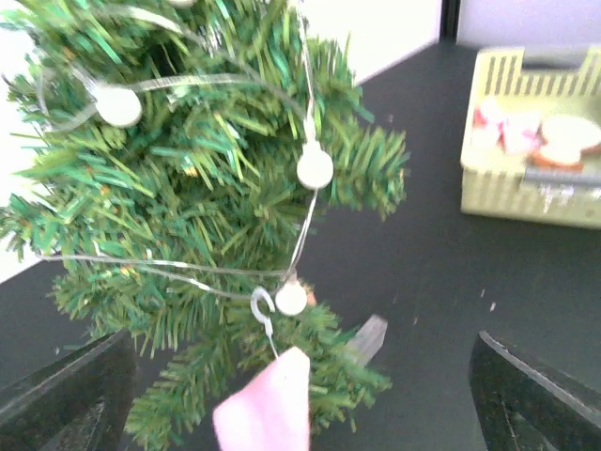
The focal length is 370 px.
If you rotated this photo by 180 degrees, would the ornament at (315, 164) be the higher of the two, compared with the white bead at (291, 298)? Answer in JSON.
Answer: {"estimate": "no"}
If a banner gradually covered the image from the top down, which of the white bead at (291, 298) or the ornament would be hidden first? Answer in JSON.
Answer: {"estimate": "the ornament"}
